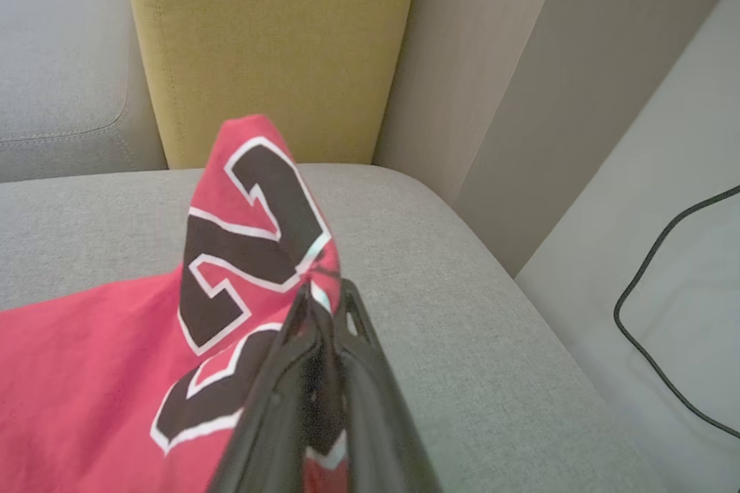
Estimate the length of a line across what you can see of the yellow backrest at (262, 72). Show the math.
True size ~ 30.6 cm
Endpoints: (144, 72), (395, 72)
Size in pixels = 395 - 144 = 251 px
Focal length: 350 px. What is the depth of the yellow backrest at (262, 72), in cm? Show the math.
Distance = focal length * true size / size in pixels = 350 * 30.6 / 251 = 42.7 cm
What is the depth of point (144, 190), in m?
0.320
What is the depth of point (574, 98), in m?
0.384
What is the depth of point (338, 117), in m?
0.475
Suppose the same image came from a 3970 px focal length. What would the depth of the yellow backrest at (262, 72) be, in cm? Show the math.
Distance = focal length * true size / size in pixels = 3970 * 30.6 / 251 = 484.0 cm
